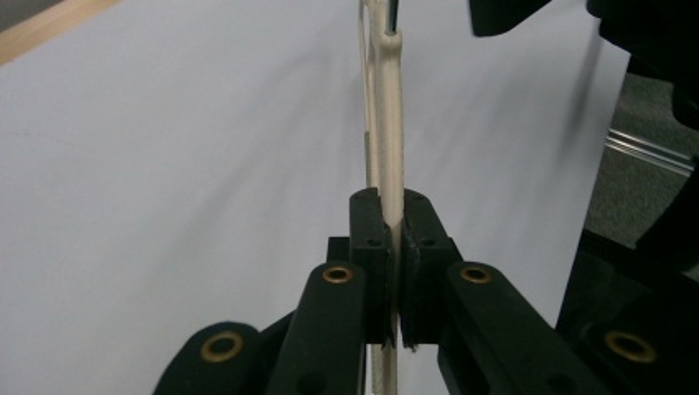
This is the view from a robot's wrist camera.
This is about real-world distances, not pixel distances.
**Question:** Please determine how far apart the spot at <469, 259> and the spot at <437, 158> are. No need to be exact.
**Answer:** 3 inches

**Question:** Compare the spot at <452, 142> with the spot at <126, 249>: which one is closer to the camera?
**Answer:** The spot at <126, 249>

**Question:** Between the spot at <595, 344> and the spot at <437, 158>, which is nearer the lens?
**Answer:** The spot at <595, 344>

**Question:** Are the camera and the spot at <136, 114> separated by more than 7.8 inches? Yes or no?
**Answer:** Yes

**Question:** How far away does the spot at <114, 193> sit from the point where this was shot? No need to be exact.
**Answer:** 10 inches

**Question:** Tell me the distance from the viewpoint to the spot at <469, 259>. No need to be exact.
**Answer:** 9 inches

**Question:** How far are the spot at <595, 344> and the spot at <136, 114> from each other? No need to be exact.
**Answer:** 13 inches

